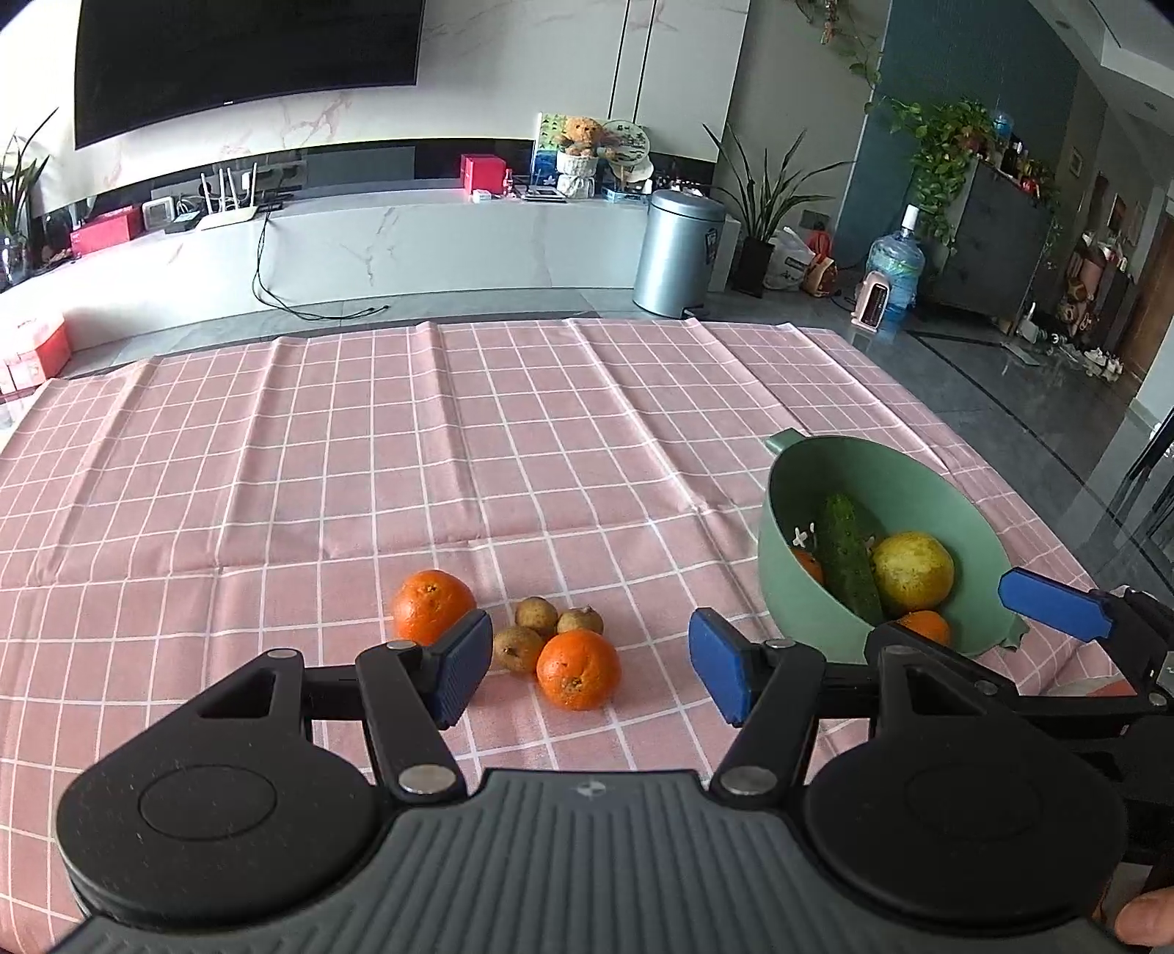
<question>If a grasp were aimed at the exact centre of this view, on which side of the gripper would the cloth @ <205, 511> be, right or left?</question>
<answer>left</answer>
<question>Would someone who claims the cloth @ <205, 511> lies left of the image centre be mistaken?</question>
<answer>no</answer>
